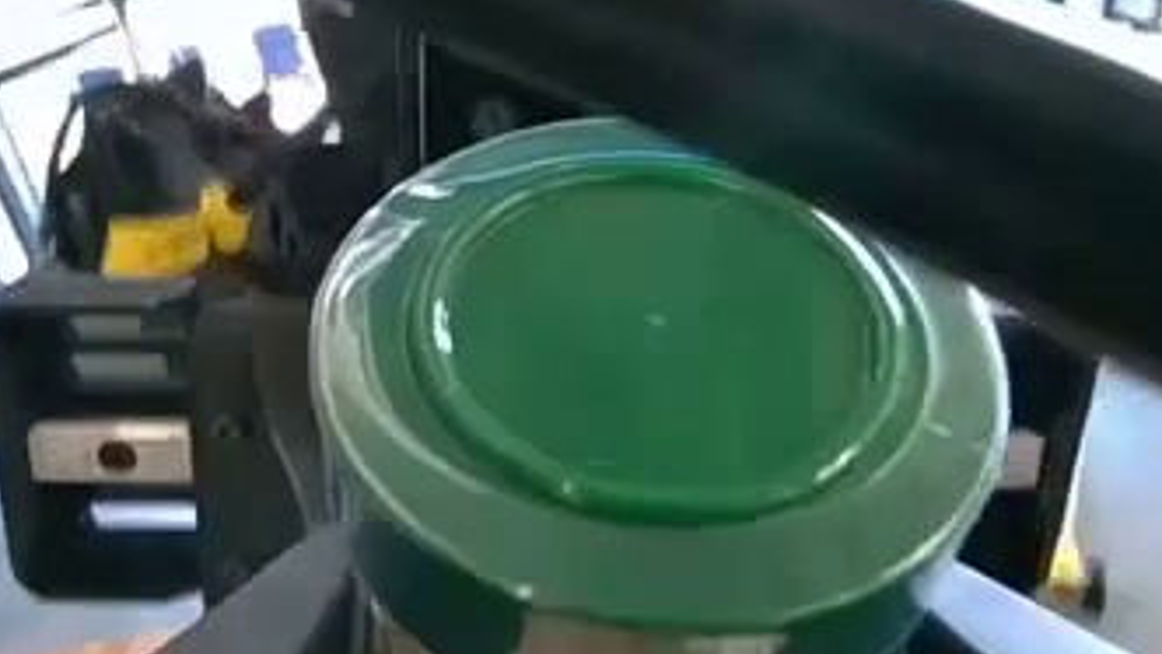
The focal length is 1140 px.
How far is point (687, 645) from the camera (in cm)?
6.4
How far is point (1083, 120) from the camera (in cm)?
4.2
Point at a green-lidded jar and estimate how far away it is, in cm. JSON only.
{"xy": [659, 389], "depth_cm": 7.0}
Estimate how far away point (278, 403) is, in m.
0.166
